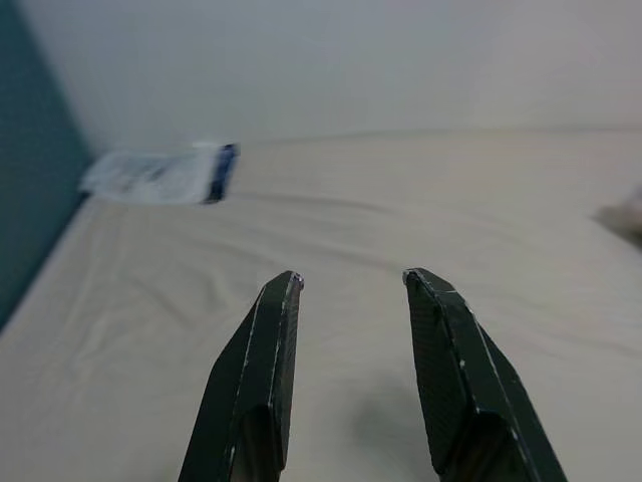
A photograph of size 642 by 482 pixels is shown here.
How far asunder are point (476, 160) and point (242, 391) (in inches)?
34.03

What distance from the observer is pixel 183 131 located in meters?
0.889

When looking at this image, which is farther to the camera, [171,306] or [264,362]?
[171,306]

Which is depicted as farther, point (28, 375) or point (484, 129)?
point (484, 129)

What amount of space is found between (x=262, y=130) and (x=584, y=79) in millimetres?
722

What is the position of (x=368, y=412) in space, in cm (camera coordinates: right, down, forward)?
(4.6, 18.8, 43.7)

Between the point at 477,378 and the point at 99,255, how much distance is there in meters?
0.759

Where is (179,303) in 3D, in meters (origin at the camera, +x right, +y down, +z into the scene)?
(-0.217, 0.097, 0.599)

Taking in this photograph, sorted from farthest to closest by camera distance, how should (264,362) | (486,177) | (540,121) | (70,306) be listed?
(540,121) → (486,177) → (70,306) → (264,362)

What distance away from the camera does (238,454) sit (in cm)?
6.2

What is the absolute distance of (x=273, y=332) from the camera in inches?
3.19

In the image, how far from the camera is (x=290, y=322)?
88 mm

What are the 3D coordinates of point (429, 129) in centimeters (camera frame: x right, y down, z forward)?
(24.2, -25.4, 94.5)

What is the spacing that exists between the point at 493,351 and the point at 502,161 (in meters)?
0.855

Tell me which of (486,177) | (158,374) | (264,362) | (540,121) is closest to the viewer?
(264,362)

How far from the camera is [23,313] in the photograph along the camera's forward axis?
0.598 meters

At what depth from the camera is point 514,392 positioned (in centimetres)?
6.9

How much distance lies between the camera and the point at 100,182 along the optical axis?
0.841 m

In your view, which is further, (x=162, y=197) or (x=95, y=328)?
(x=162, y=197)

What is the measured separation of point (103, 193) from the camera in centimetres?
82.8

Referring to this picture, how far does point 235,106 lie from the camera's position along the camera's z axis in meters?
0.866

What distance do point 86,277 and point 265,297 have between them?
679 mm

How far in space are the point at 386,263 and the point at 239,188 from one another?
0.368m
